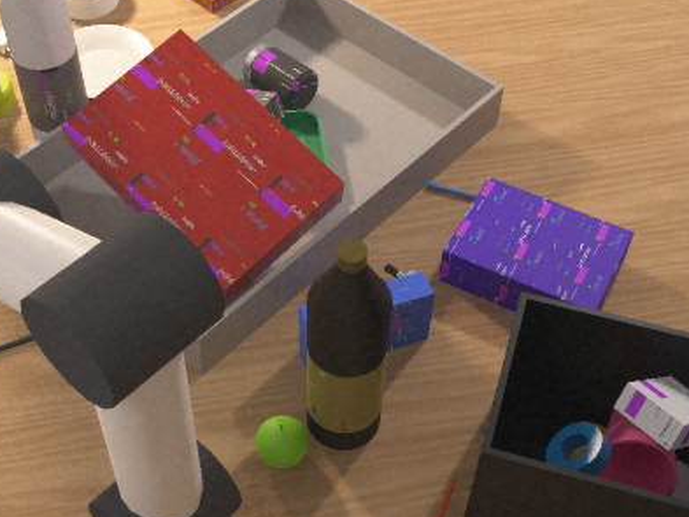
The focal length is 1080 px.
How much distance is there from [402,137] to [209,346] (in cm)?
47.8

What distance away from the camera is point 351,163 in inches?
60.88

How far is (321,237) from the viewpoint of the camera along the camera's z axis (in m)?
1.362

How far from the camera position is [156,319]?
2.509 ft

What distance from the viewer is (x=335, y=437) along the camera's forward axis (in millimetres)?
1230

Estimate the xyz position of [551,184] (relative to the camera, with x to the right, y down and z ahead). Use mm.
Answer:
(291, -103, 1534)

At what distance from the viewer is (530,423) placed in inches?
50.40

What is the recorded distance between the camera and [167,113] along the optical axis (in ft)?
4.449

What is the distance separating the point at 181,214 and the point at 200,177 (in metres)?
0.054

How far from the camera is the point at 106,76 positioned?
1650 millimetres

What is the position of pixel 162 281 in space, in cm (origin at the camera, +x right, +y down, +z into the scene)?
(-13.1, 1.6, 76.9)

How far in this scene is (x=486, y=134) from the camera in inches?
62.83

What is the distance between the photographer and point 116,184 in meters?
1.336

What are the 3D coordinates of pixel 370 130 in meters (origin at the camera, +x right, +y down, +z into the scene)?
(0.038, -0.187, 1.591)
